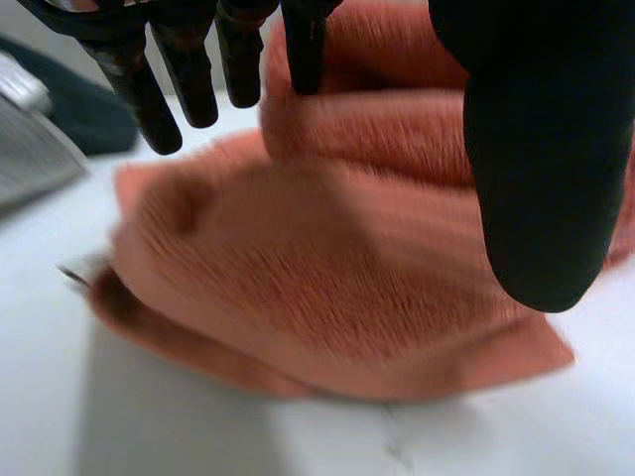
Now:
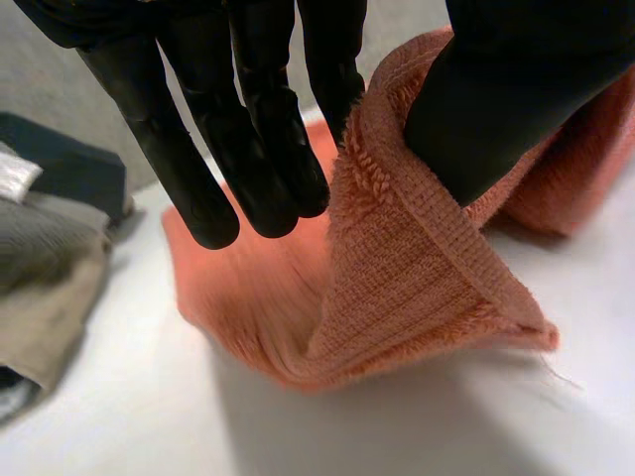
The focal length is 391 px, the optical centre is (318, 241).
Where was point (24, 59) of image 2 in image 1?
out of view
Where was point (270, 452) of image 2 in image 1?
out of view
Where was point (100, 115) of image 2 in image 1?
out of view
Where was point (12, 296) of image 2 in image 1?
out of view
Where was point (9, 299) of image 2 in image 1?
out of view
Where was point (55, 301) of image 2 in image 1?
out of view
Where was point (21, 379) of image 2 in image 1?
out of view
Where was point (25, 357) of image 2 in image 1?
out of view
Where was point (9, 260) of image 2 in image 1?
out of view
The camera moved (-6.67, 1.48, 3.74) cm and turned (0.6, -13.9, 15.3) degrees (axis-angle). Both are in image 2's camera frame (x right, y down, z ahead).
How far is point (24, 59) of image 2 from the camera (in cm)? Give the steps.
Match in image 1: out of view, so can't triangulate
Depth ≈ 52.1 cm
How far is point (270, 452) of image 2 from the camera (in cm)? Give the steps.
Match in image 1: out of view, so can't triangulate
Depth ≈ 13.3 cm
